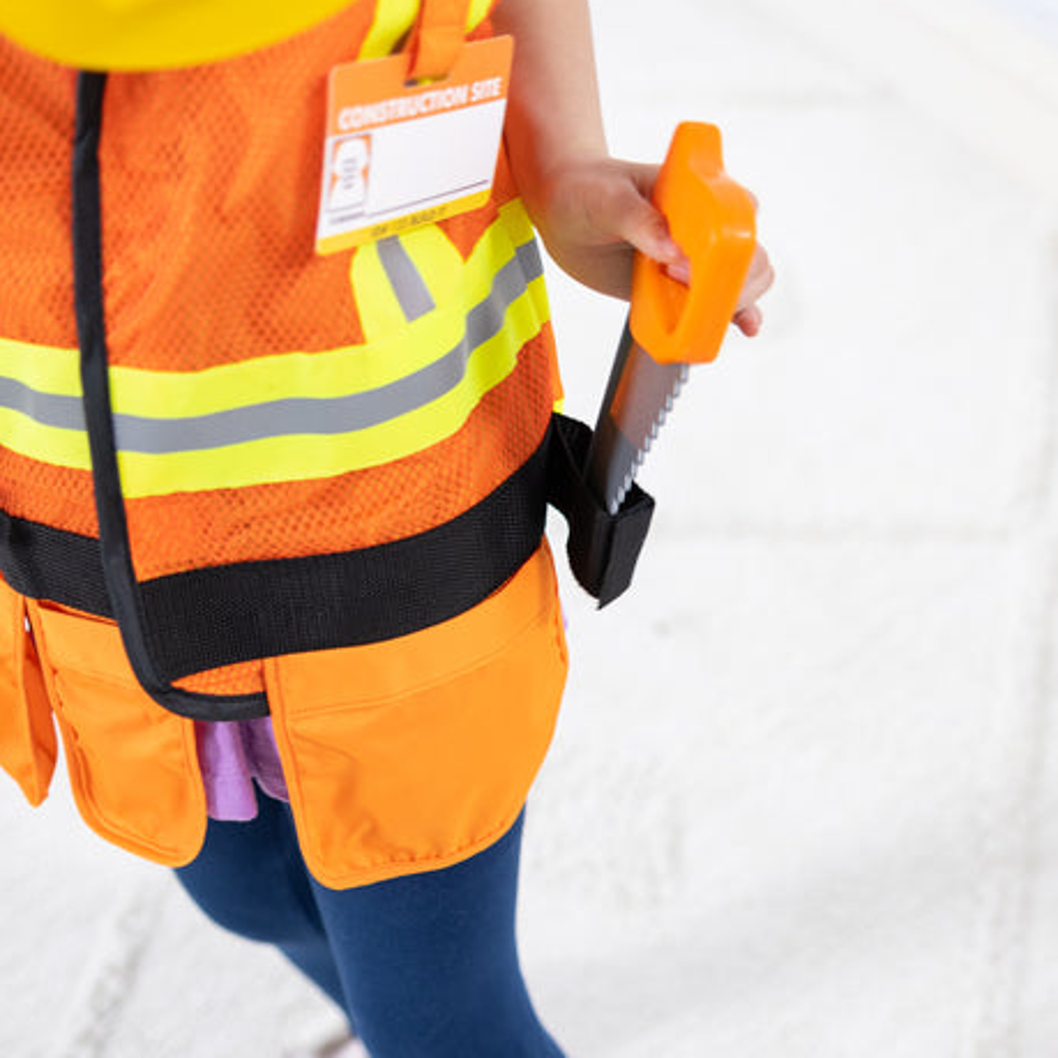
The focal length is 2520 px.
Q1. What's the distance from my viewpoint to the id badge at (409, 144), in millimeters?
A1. approximately 965 millimeters

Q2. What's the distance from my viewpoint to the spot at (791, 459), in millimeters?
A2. approximately 1998 millimeters

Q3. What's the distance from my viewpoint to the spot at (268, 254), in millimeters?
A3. approximately 976 millimeters

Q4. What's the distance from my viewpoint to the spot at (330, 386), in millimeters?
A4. approximately 1011 millimeters

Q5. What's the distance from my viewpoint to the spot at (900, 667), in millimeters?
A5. approximately 1805 millimeters

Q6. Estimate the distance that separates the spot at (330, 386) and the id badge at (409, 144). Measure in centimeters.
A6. approximately 10.4 centimeters

